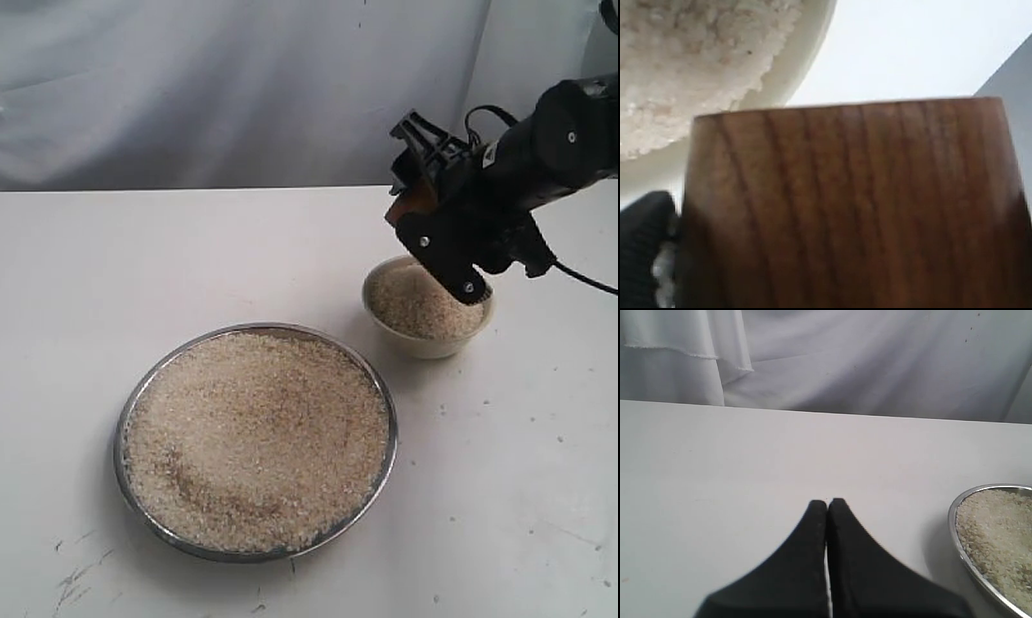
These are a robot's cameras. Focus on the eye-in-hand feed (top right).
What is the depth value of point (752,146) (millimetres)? It's about 90 mm away.
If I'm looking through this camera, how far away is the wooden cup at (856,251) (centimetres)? It's 8.5 cm away.
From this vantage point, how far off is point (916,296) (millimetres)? Close to 86 mm.
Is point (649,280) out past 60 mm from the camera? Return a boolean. true
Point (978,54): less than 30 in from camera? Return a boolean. true
